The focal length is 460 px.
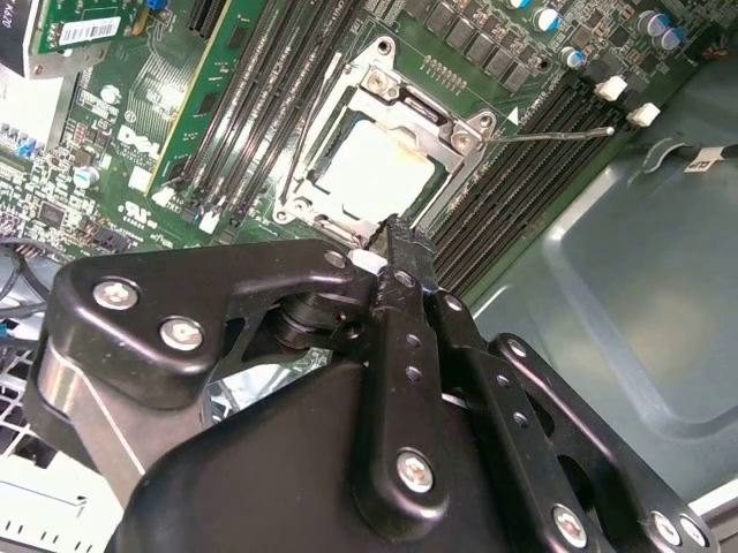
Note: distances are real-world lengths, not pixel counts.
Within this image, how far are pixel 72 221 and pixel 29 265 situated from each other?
0.049m

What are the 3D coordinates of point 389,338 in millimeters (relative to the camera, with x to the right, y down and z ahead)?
(4, 12, 89)

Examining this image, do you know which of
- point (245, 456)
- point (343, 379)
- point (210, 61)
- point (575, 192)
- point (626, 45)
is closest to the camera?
point (245, 456)

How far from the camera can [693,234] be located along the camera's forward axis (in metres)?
0.165

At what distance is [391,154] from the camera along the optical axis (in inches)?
8.27

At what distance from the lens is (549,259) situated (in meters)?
0.228

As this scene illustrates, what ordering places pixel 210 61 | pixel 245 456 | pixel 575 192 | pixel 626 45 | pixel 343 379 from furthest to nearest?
1. pixel 575 192
2. pixel 626 45
3. pixel 210 61
4. pixel 343 379
5. pixel 245 456

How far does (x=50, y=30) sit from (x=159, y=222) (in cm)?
11.9

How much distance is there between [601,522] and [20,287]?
0.977ft

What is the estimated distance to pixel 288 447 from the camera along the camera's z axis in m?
0.064

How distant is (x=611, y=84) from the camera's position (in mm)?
182

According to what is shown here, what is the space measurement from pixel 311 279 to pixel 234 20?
0.119m

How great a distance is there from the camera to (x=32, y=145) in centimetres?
21.5

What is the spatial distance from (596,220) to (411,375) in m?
0.171

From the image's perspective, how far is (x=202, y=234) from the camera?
243 millimetres

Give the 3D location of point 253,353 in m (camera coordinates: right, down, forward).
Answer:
(-0.025, 0.017, 0.101)

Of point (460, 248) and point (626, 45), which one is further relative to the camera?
point (460, 248)

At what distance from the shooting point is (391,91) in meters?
0.199

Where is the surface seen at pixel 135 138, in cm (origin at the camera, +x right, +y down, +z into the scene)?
(-10.9, -6.4, 21.5)

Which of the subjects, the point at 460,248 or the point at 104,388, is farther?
the point at 460,248

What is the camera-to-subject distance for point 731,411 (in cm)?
12.6

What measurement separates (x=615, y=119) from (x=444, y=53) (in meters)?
0.078
